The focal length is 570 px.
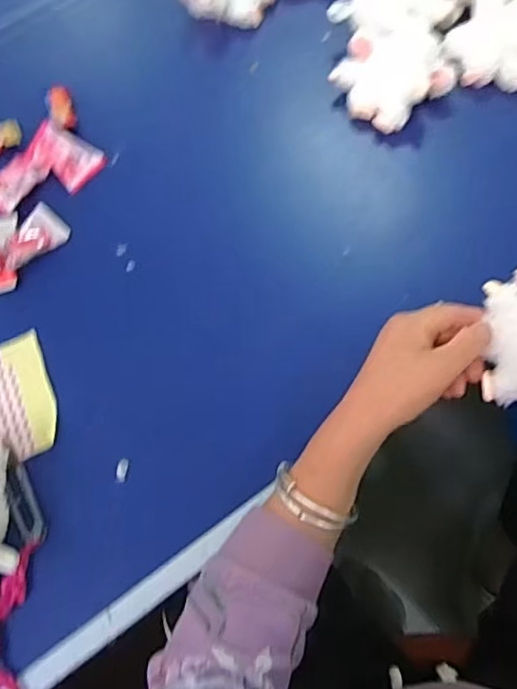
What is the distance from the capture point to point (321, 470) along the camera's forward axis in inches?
16.29

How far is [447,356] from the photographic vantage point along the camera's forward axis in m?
0.428

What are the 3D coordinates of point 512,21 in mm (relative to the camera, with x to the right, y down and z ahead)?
(270, -344, 614)

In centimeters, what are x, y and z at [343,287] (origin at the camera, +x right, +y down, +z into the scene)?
(8.1, -5.4, 54.7)

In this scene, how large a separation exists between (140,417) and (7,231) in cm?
26.5

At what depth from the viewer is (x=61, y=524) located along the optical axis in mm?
478

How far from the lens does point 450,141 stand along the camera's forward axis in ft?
1.997

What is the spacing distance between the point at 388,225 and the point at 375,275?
0.210 ft

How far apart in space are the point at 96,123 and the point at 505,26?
465 mm

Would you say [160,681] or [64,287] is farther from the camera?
[64,287]

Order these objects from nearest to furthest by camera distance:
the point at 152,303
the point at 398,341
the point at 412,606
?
1. the point at 398,341
2. the point at 152,303
3. the point at 412,606

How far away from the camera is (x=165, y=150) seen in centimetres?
65.7

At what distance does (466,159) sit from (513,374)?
0.894 feet

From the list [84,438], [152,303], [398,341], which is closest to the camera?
[398,341]

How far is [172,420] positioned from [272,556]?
0.161m

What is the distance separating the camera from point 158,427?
1.658ft

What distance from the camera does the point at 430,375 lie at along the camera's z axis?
0.427 metres

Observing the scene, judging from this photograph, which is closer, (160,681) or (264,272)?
(160,681)

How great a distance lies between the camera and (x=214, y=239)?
1.962 feet

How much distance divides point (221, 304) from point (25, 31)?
21.37 inches

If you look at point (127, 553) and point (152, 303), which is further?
point (152, 303)

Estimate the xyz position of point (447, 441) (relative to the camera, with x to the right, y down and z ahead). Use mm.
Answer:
(348, 179, 1051)

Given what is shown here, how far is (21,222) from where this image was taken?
61.6 cm
